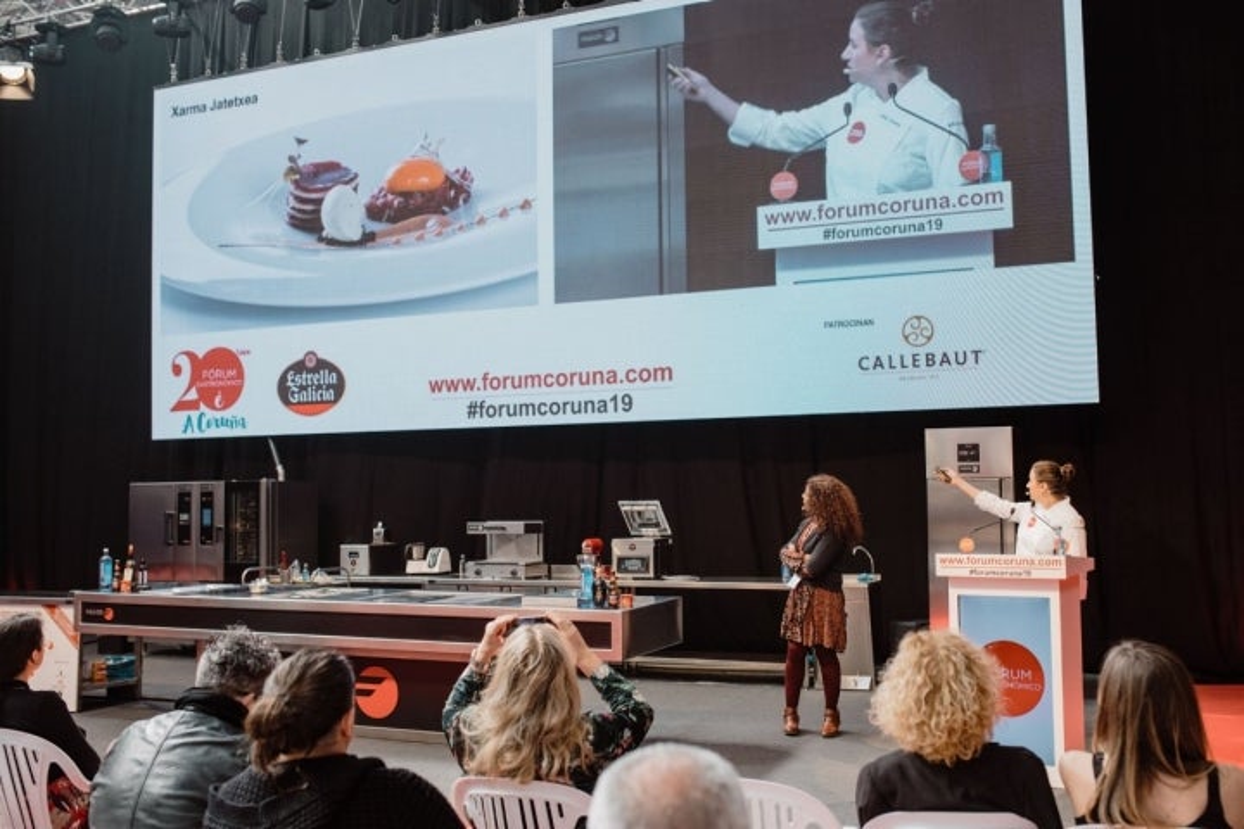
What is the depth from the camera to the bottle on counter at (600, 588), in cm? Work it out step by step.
Opposite edges: (600, 564), (600, 608)
Real size across the line of sight ~ 18.8 cm
Size in pixels = 608 - 564 = 44 px
Focal length ~ 1100 px
Depth = focal length * real size / size in pixels = 1100 * 18.8 / 44 = 470.0 cm
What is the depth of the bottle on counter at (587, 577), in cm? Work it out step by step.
Opposite edges: (587, 553), (585, 608)
Real size across the line of sight ~ 23.9 cm
Size in pixels = sqrt((587 - 585)**2 + (608 - 553)**2) = 55 px
Depth = focal length * real size / size in pixels = 1100 * 23.9 / 55 = 478.0 cm
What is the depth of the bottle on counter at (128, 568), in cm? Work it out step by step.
Opposite edges: (129, 543), (126, 592)
Real size across the line of sight ~ 26.2 cm
Size in pixels = sqrt((129 - 126)**2 + (592 - 543)**2) = 49 px
Depth = focal length * real size / size in pixels = 1100 * 26.2 / 49 = 588.2 cm
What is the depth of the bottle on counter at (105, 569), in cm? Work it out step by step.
Opposite edges: (106, 547), (105, 591)
Real size across the line of sight ~ 23.7 cm
Size in pixels = sqrt((106 - 105)**2 + (591 - 547)**2) = 44 px
Depth = focal length * real size / size in pixels = 1100 * 23.7 / 44 = 592.5 cm
